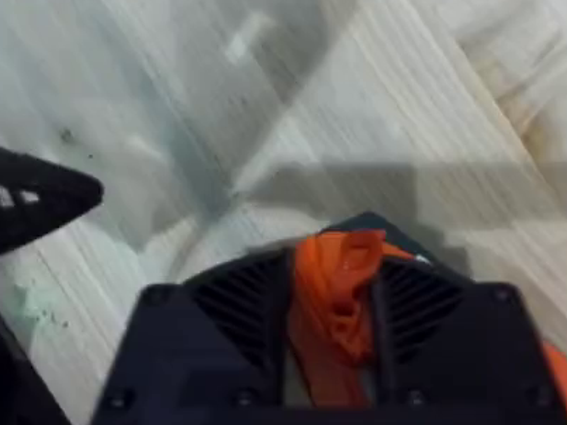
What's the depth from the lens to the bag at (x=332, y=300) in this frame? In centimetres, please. 18.2 centimetres.
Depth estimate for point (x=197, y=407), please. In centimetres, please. 12.7 centimetres.
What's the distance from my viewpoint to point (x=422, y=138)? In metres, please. 0.260 metres.
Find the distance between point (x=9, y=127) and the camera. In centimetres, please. 29.2 centimetres.
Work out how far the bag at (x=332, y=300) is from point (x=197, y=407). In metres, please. 0.069 metres.
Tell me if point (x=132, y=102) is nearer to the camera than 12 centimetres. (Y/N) N.
